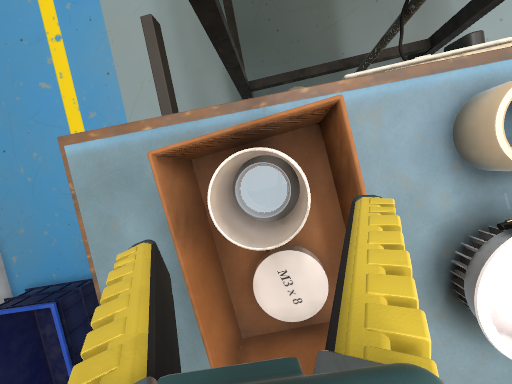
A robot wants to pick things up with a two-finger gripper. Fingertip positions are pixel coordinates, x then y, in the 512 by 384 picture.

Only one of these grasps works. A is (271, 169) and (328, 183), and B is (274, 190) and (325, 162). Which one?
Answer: B

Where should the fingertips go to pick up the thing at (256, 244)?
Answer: [[284, 212], [308, 229]]

